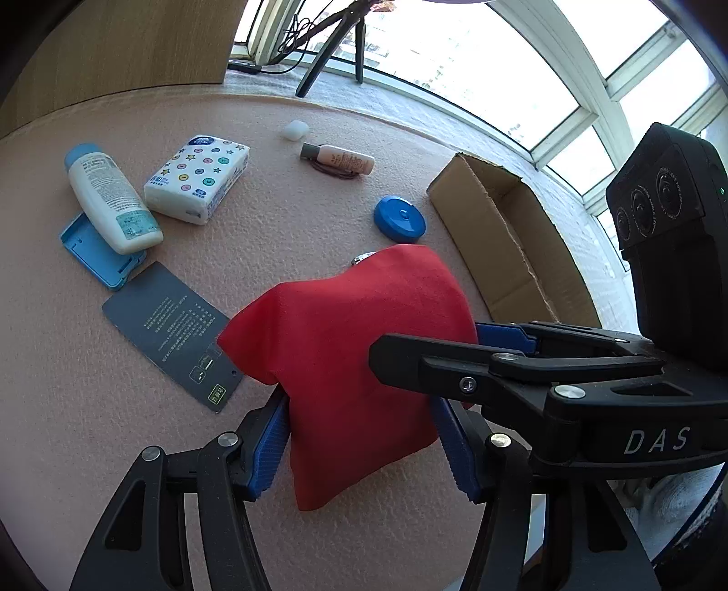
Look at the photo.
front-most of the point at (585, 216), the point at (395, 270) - the point at (395, 270)
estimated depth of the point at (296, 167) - 0.227 m
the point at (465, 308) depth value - 0.133 m
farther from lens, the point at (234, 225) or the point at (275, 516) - the point at (234, 225)
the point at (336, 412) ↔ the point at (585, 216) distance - 1.473 m
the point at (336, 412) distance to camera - 0.102 m
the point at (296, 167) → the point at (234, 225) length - 0.091 m
